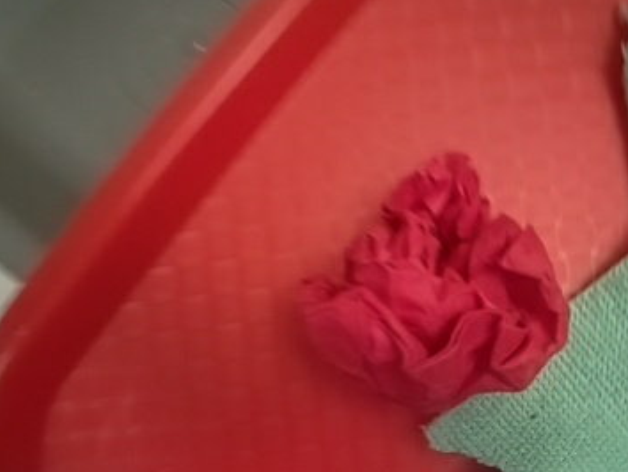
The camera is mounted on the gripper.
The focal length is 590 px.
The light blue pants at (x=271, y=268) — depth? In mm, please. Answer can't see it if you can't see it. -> can't see it
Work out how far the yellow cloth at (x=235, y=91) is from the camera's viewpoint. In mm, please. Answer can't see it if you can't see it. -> can't see it
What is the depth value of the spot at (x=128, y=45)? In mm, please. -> 173
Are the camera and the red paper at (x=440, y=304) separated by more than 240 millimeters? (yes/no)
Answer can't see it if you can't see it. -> No.
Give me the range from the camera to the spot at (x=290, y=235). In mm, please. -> 161
